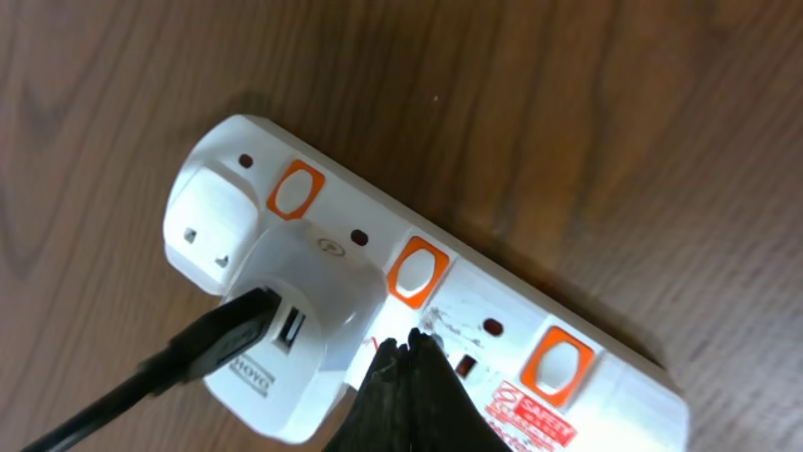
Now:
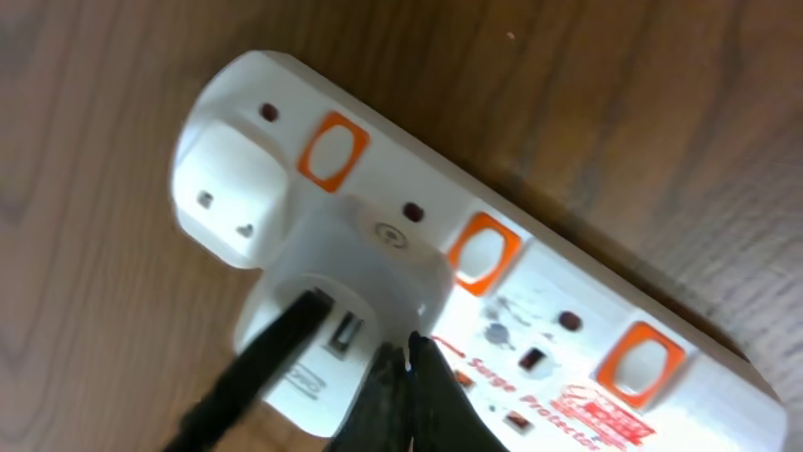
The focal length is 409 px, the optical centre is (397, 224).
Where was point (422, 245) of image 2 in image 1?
[359, 257]
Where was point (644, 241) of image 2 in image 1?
[558, 261]
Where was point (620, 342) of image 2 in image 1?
[538, 345]
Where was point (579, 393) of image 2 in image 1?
[508, 396]
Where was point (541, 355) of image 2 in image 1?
[473, 362]
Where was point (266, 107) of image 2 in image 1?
[244, 157]
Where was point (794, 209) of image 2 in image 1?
[669, 226]
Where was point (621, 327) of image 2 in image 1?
[538, 331]
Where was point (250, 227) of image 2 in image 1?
[226, 258]
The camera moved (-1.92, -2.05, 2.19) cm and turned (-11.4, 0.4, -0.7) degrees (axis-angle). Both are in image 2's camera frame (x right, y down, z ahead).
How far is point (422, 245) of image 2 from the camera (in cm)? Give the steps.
Match in image 1: (359, 257)
Lens distortion: small
Without the rotation = (359, 257) rotated by (11.4, -0.4, 0.7) degrees = (356, 175)
Disparity in y = 175 - 245 = -70 px
Pixels from centre = 175 - 224 = -49 px
Depth = (focal length * move down - pixels from centre * move ahead) / disparity = (409 * (-2.05) - (-49) * 2.19) / (-70) = (-838.45 - (-107.31)) / (-70) = -731.14 / (-70) = 10.4 cm
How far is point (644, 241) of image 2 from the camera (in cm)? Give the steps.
Match in image 1: (558, 261)
Lens distortion: small
Without the rotation = (558, 261) rotated by (11.4, -0.4, 0.7) degrees = (555, 181)
Disparity in x = 555 - 644 = -89 px
Pixels from centre = 555 - 397 = 158 px
Depth = (focal length * move right - pixels from centre * move ahead) / disparity = (409 * (-1.92) - 158 * 2.19) / (-89) = (-785.28 - 346.02) / (-89) = -1131.3 / (-89) = 12.7 cm
